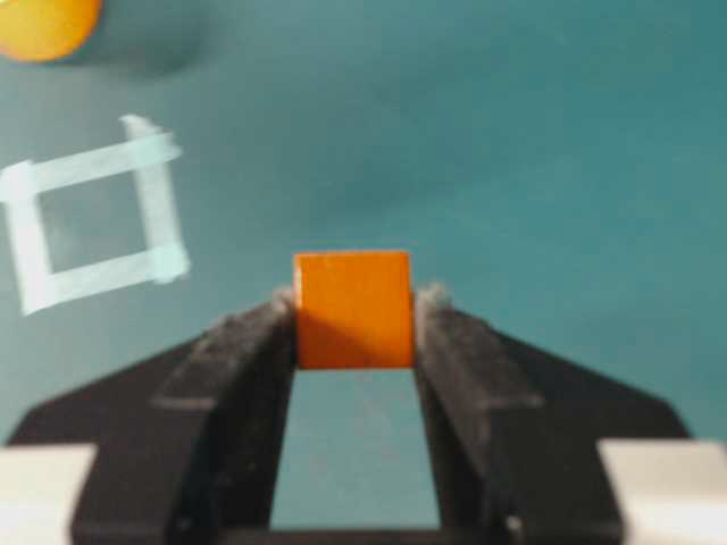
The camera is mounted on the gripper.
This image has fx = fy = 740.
farther from camera (the spot at column 656, row 324 vs the block seen at column 353, row 308): the spot at column 656, row 324
the spot at column 493, row 61 observed depth: 0.307 m
the spot at column 478, row 301 camera distance: 0.294 m
lens-to-spot at column 28, row 172 distance: 0.298 m
the spot at column 334, row 128 distance from lens: 0.301 m
camera range to the spot at column 708, row 39: 0.309 m
the spot at column 653, row 66 camera range: 0.308 m
